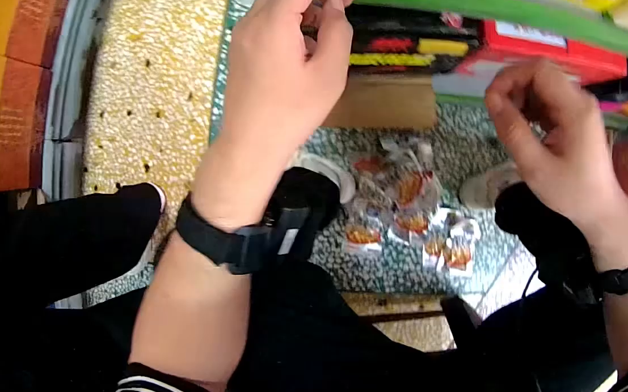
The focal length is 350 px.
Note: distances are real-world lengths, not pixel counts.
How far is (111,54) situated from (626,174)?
4.343ft

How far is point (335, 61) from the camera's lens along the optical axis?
195 millimetres

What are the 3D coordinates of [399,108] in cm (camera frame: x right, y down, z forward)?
(18.5, -18.8, 72.4)

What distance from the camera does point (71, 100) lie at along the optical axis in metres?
0.665

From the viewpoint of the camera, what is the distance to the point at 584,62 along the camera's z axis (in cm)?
34.4

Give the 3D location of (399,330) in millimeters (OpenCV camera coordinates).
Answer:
(201, 332, 786)

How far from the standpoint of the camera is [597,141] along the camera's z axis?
6.29 inches

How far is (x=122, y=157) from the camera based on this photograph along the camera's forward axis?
30.73 inches

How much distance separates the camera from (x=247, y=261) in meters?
0.233

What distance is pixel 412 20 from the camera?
1.152ft

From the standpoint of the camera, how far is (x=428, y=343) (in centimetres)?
78.2

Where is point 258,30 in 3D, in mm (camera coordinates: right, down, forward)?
(-32, -89, 174)

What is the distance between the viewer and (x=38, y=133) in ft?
1.999
